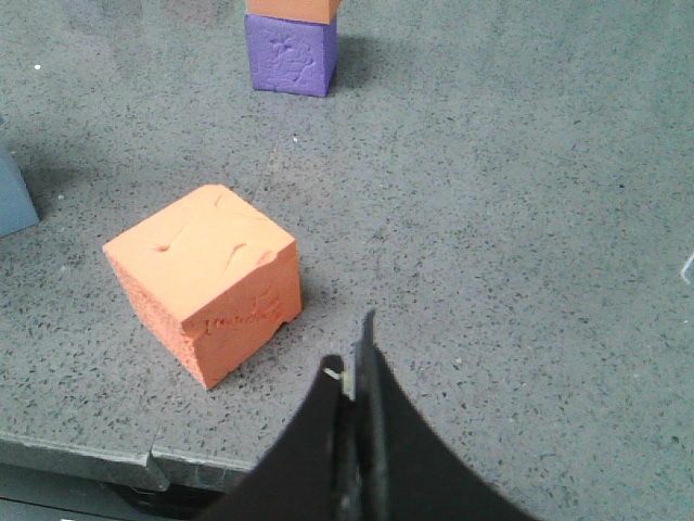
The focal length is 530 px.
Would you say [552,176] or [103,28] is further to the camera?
[103,28]

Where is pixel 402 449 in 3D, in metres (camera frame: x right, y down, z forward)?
(0.008, 0.029, 0.077)

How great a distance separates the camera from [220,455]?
0.238m

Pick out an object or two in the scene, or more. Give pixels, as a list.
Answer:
- blue block [13,195]

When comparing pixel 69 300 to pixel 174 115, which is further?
pixel 174 115

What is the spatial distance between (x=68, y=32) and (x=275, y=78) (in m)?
0.216

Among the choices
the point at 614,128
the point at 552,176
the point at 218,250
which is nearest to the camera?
the point at 218,250

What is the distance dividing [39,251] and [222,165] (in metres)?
0.123

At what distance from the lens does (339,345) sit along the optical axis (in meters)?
0.275

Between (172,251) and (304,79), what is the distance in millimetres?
224

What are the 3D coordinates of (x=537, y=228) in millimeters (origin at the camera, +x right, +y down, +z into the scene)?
(120, -12, 332)

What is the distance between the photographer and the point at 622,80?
444 mm

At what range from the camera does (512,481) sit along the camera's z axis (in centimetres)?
23.2

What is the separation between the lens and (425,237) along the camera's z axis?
12.82 inches

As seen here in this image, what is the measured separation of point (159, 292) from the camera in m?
0.223

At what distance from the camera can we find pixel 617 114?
41.2 cm

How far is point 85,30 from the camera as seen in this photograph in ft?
1.600

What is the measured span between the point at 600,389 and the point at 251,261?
0.586 feet
